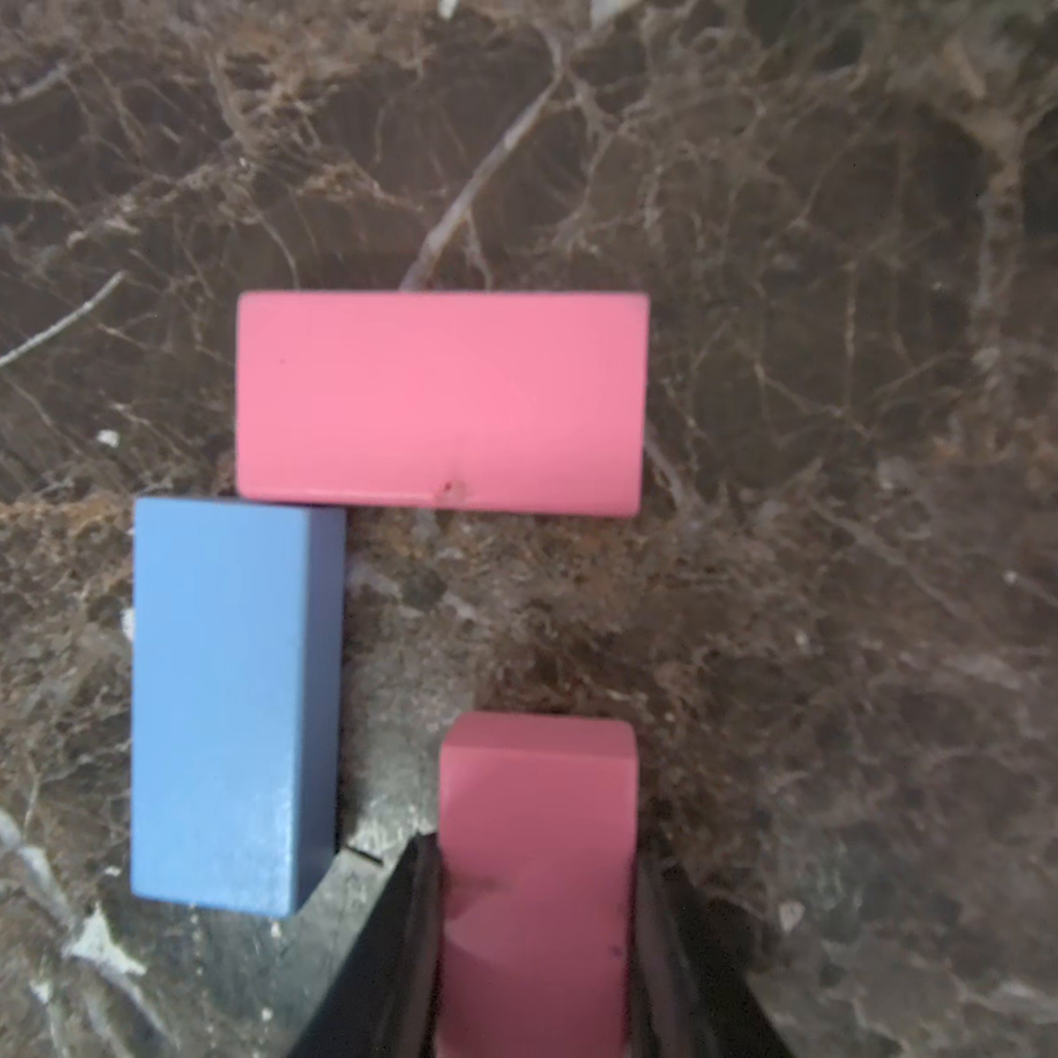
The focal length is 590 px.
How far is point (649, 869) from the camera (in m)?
0.08
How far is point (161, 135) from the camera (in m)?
0.10
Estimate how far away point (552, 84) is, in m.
0.10
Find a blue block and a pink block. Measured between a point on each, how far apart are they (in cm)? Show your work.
Blue block: pixel (227, 706), depth ~ 9.2 cm
Pink block: pixel (442, 404), depth ~ 8.5 cm
Gap across the image ~ 5.4 cm
Depth gap = 9.2 - 8.5 = 0.7 cm
Straight-line distance = sqrt(gap across the image**2 + depth gap**2) = sqrt(5.4**2 + 0.7**2) = 5.4 cm
